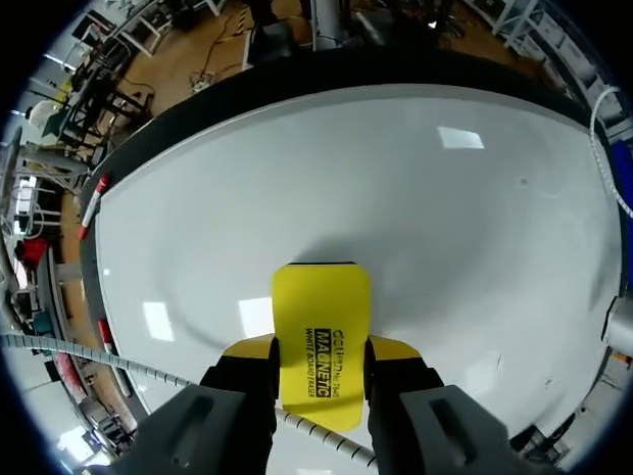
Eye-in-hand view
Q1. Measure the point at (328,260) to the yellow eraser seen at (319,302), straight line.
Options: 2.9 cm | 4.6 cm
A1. 4.6 cm

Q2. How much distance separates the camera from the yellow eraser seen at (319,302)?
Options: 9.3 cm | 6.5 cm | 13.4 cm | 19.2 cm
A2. 9.3 cm

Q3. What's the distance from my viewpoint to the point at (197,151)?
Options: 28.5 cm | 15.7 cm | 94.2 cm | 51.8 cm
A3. 15.7 cm

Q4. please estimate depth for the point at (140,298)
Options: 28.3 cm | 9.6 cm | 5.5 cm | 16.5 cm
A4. 16.5 cm

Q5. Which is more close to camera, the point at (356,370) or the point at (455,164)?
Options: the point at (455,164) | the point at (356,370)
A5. the point at (356,370)

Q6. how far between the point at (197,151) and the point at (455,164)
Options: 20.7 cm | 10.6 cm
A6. 20.7 cm

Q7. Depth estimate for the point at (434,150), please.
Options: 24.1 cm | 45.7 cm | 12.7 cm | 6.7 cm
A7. 12.7 cm

